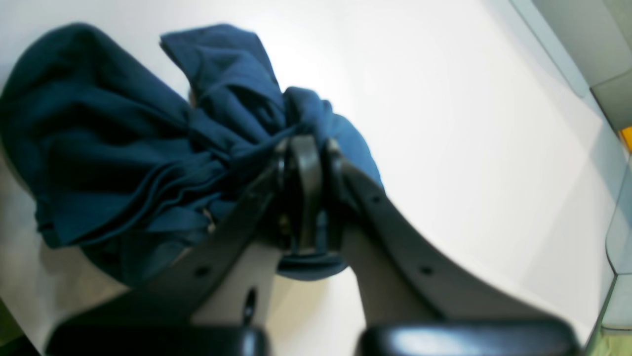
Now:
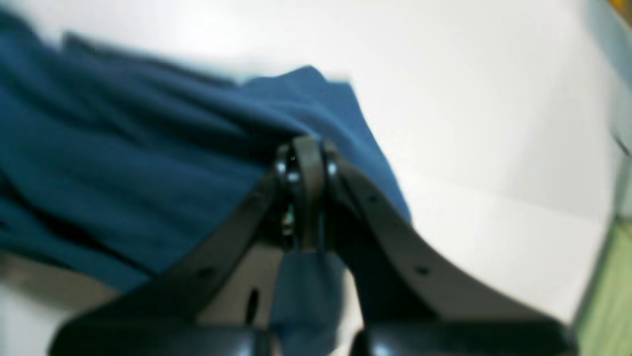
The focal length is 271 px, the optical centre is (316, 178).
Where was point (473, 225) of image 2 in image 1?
hidden
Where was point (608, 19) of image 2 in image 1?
[608, 163]
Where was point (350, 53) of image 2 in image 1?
[429, 145]
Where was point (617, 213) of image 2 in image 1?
[602, 321]
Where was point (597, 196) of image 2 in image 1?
[588, 301]
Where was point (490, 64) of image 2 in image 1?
[520, 176]
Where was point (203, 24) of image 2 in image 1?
[345, 104]
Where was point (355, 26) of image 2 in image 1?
[435, 128]
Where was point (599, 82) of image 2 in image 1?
[597, 210]
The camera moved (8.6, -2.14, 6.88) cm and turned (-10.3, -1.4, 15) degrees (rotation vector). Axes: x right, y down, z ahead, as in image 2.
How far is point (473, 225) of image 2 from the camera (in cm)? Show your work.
Match in image 1: hidden, so can't triangulate
Depth ≈ 25.0 cm
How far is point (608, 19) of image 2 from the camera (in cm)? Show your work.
Match in image 1: (608, 163)
Lens distortion: too large to triangulate
Depth ≈ 35.0 cm
